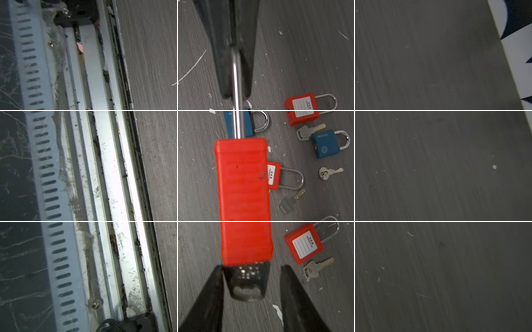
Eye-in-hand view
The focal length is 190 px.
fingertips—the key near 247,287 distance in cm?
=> 1.2 centimeters
